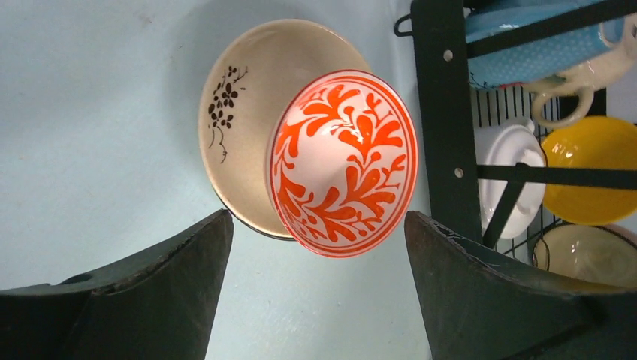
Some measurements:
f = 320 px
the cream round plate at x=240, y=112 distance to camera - 21.4 centimeters
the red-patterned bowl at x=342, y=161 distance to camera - 24.5 centimeters
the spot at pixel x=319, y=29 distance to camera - 22.3 centimeters
